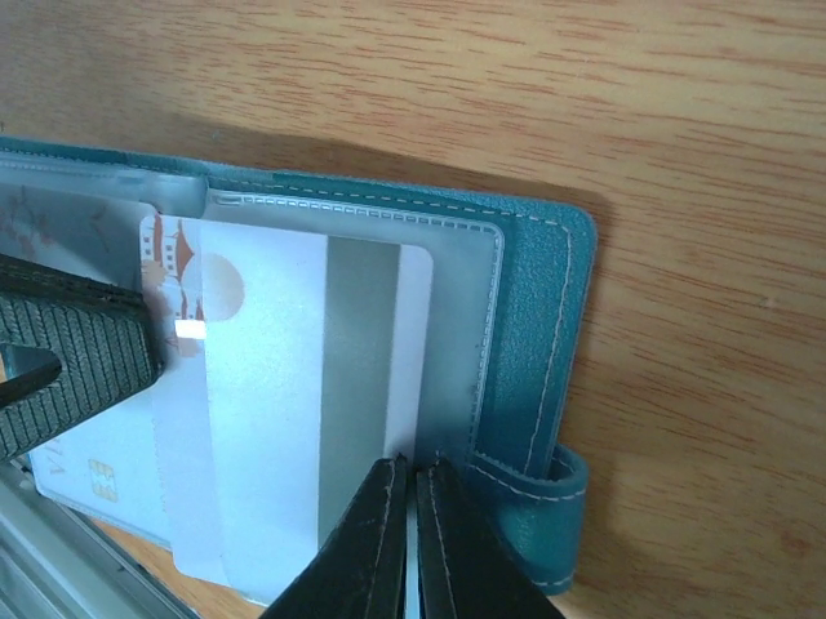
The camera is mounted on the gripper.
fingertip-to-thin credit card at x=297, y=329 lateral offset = left: 2.1 centimeters
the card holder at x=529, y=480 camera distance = 8.4 centimeters
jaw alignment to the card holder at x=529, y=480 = right: 1.9 centimeters; up: 1.0 centimeters
